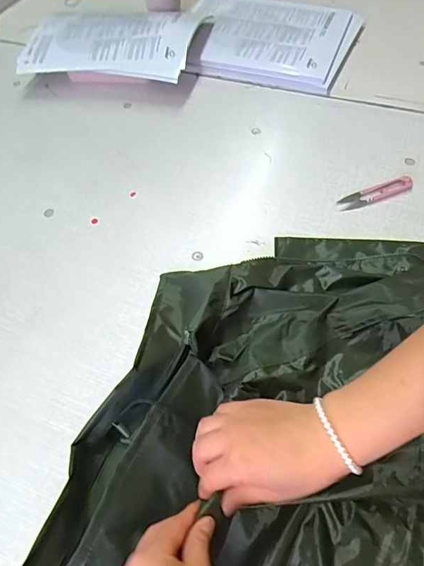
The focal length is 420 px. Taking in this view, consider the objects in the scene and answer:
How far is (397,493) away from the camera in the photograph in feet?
1.132

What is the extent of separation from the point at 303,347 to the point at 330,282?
93 millimetres

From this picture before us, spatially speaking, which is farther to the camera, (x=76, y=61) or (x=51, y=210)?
(x=76, y=61)

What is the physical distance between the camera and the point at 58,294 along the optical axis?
507 millimetres

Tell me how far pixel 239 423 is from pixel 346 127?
19.15 inches

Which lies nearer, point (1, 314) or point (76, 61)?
point (1, 314)

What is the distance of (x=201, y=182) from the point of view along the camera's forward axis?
58.6 centimetres

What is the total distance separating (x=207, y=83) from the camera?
0.705 meters

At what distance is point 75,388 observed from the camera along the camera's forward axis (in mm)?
445

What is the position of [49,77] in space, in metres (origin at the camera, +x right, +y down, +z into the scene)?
(-0.278, -0.351, 0.713)

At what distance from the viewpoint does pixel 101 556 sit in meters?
0.329

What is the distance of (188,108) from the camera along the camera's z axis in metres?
0.668

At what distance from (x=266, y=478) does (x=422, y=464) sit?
150mm

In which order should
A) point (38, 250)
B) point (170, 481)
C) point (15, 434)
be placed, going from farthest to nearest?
point (38, 250), point (15, 434), point (170, 481)

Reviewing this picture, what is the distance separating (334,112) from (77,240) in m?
0.427

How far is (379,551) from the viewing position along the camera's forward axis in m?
0.353

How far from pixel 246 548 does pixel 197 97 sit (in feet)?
2.060

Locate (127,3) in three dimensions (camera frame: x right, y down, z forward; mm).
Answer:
(-185, -608, 907)

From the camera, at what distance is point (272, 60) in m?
0.685

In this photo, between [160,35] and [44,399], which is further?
[160,35]

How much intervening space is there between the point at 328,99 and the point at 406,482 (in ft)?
1.792

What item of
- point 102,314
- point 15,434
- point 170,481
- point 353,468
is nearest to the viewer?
point 353,468

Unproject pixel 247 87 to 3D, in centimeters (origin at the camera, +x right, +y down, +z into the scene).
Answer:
(5.9, -32.3, 68.7)
